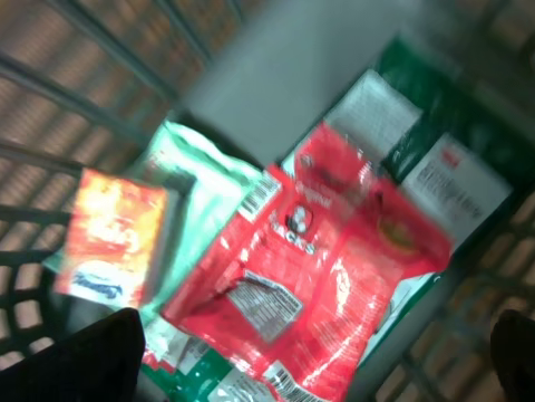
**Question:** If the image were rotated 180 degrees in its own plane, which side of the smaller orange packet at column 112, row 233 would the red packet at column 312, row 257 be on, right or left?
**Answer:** Left.

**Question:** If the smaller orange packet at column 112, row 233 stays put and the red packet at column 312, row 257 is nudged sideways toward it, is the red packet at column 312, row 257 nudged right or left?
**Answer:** Left.

